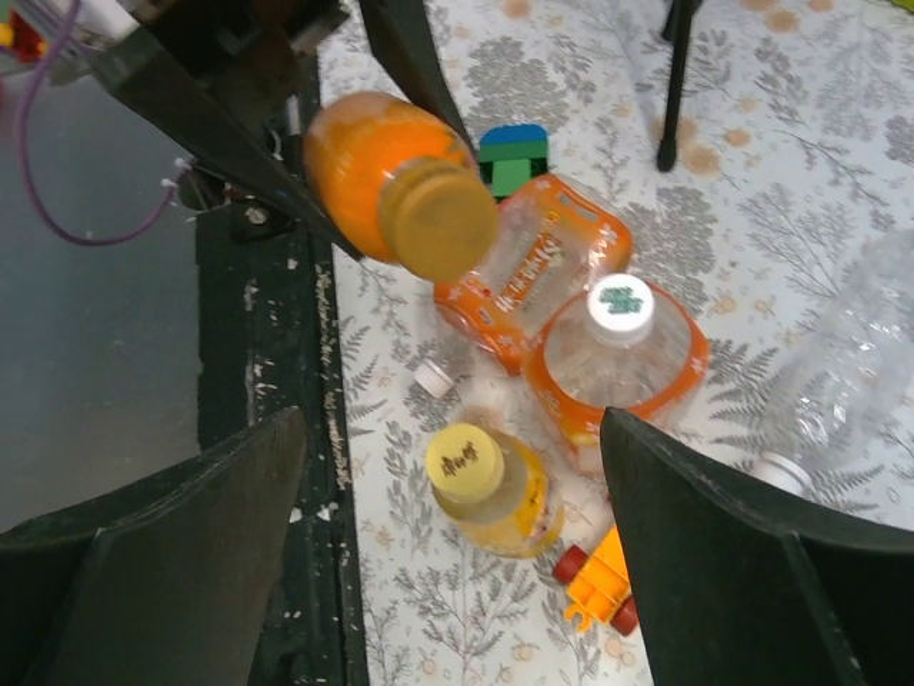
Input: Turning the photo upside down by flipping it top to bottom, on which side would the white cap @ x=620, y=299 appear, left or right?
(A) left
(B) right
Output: (B)
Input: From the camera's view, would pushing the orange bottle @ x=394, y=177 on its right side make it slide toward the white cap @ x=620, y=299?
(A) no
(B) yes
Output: (A)
